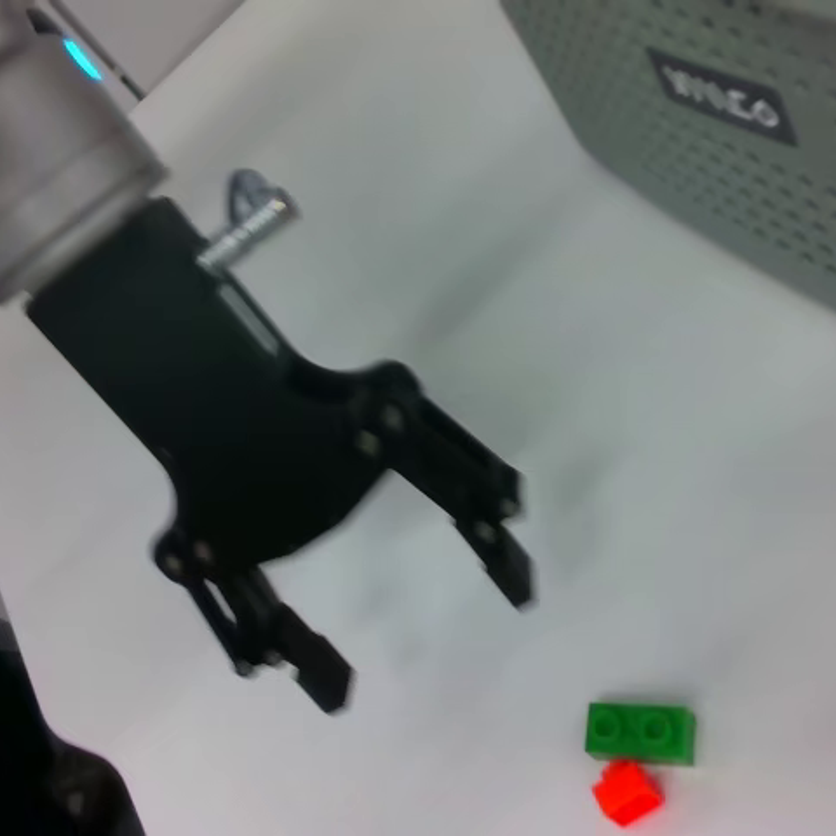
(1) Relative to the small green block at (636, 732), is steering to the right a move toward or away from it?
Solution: toward
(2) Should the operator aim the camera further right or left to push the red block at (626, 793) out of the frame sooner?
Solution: left
